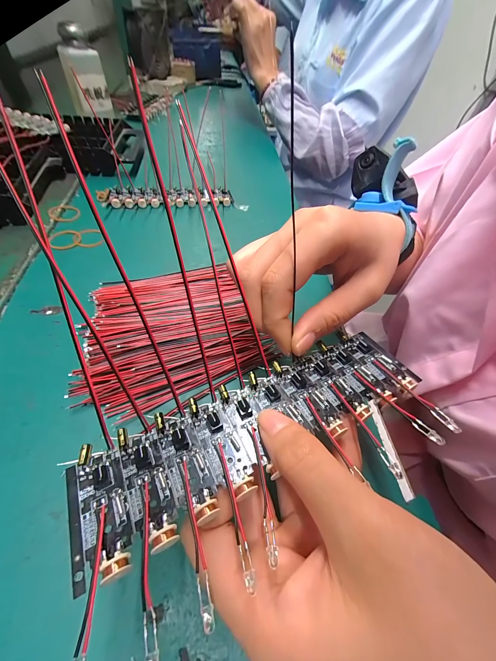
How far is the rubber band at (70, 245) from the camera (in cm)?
28.3
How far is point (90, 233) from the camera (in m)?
0.289
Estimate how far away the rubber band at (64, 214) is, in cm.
31.1
